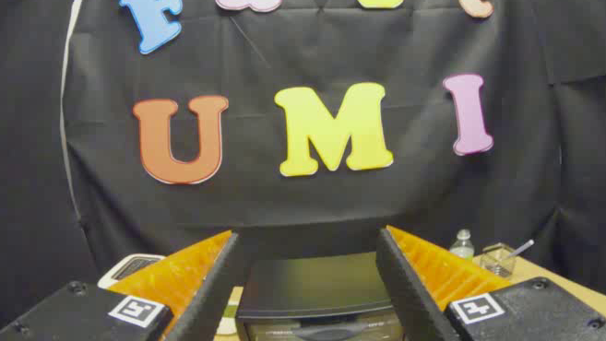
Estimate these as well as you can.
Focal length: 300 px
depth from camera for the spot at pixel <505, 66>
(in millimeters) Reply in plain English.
Somewhere near 855 mm.
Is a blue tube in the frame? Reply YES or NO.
NO
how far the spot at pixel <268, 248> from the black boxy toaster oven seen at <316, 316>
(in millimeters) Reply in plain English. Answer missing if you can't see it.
The distance is about 476 mm.
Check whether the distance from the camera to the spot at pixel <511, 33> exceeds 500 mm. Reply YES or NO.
YES
